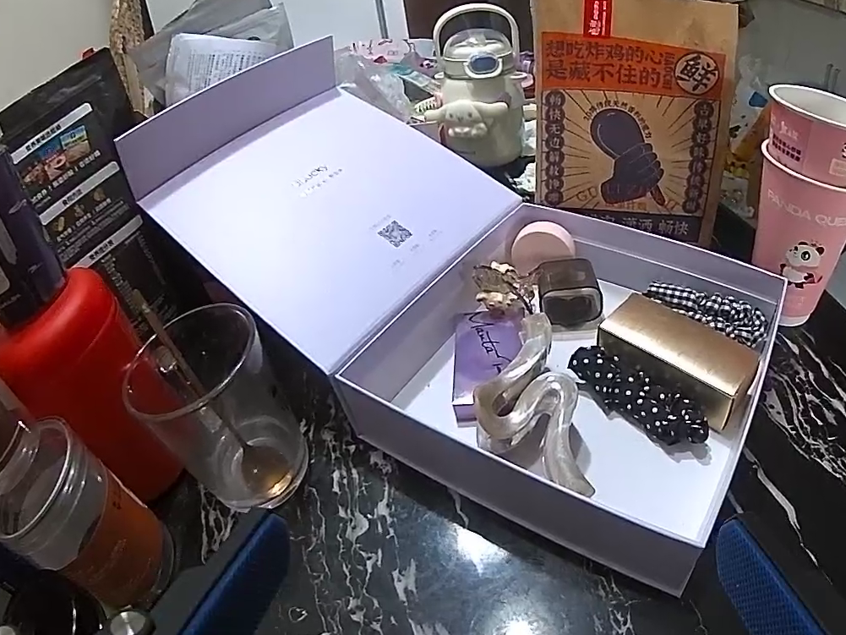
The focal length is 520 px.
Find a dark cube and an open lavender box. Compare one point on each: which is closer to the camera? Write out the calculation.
Dark cube: pixel (570, 294), depth ≈ 35.6 cm
Open lavender box: pixel (505, 504), depth ≈ 27.2 cm
Comparison: 27.2 < 35.6
Closer: open lavender box
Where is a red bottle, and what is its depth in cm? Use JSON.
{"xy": [79, 374], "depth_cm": 22.4}
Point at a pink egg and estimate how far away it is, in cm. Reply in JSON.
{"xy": [542, 243], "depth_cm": 38.9}
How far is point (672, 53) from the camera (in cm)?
30.4
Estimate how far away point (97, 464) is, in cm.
22.4
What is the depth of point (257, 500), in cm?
28.1
